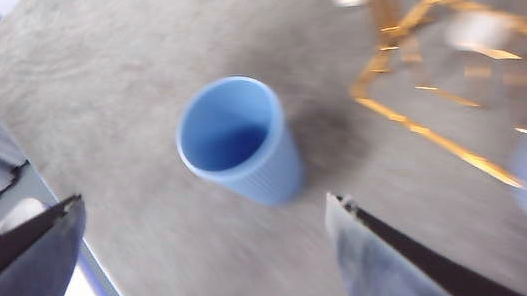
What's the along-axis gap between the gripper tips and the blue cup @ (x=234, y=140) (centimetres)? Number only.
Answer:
24.8
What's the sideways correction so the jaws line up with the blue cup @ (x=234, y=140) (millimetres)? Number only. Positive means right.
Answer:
18
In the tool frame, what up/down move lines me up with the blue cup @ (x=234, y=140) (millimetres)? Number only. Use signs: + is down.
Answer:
89
